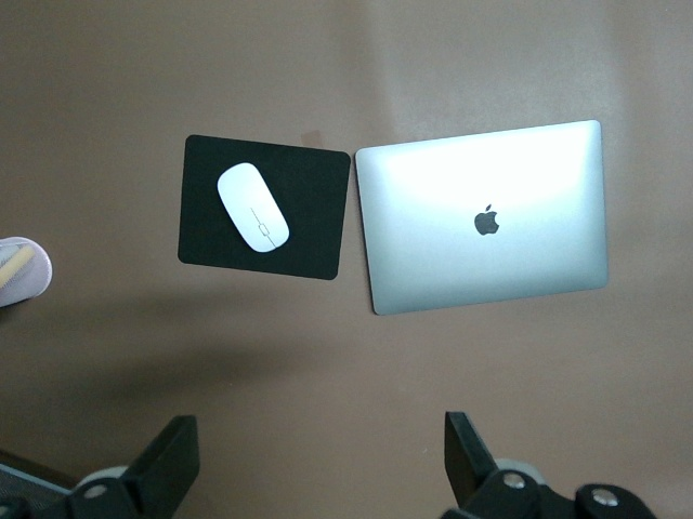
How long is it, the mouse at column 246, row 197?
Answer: ~11.1 centimeters
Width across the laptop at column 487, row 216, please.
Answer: ~20.8 centimeters
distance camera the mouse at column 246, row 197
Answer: ~50.5 centimeters
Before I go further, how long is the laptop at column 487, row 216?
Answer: ~30.3 centimeters
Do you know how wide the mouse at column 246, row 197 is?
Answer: ~5.6 centimeters
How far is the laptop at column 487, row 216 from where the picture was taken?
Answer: ~52.4 centimeters
